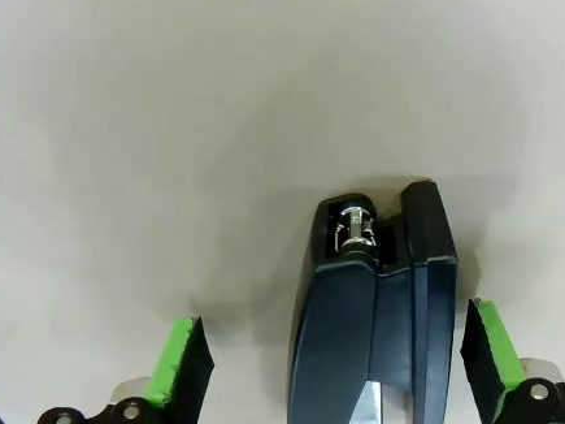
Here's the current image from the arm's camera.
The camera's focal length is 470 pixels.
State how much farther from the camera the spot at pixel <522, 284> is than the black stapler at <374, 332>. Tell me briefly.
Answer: 3.1 cm, approximately.
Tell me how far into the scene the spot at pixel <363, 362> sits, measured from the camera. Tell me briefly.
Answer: Estimated at 11.8 cm.
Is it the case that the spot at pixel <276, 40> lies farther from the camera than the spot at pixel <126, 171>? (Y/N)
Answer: N
